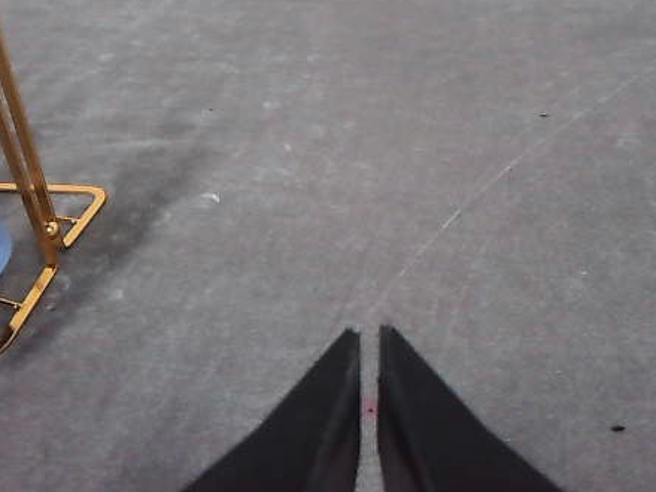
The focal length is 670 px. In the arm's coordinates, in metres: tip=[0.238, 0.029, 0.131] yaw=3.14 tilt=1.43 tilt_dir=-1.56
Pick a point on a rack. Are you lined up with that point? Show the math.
Rack: at (5, 131)
Where the gripper would land if it went straight down: below the image
Gap right in the image ≈ -0.154 m
Gap up in the image ≈ 0.166 m
Image right, in the arm's axes = (cos(yaw), sin(yaw)) = (cos(3.14), sin(3.14)) = (-1.000, 0.002)
Image up, in the arm's axes = (-sin(yaw), cos(yaw)) = (-0.002, -1.000)
Move = gap right × image right + gap up × image up = -0.154 × (-1.000, 0.002) + 0.166 × (-0.002, -1.000) = (0.154, -0.166) m
Target = tip + move = (0.238, 0.029) + (0.154, -0.166) = (0.392, -0.137) m
Length of the move = √(0.154² + (-0.166)²) = 0.226 m
Lined up (within 0.02 m)? 0.226 ≥ 0.02, so no
